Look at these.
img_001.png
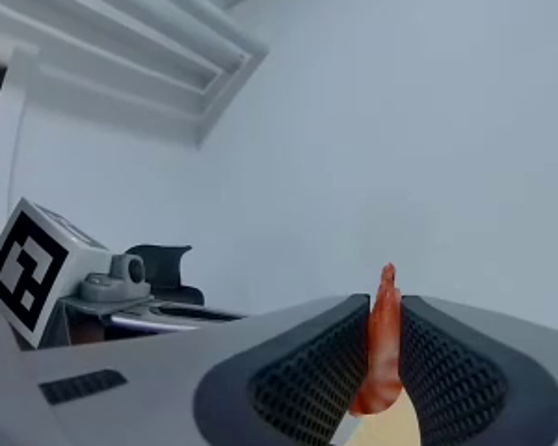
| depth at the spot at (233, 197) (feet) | 4.9 |
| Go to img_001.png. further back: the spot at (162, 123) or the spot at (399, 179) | spot at (162, 123) |
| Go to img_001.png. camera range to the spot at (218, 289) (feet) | 5.2 |
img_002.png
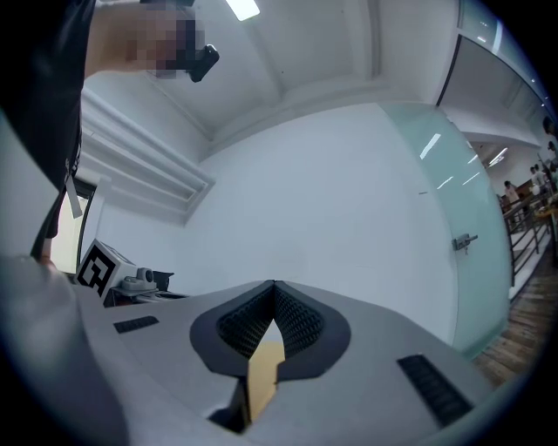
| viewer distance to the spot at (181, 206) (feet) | 4.7 |
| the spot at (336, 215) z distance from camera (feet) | 2.7 |
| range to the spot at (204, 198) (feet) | 4.6 |
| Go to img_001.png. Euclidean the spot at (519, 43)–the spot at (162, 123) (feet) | 5.7 |
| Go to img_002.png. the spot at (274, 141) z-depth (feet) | 4.0 |
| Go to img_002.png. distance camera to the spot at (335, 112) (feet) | 3.5 |
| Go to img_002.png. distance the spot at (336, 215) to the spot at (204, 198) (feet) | 4.6 |
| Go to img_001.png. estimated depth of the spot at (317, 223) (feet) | 3.8 |
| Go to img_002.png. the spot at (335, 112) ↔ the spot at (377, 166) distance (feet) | 2.6 |
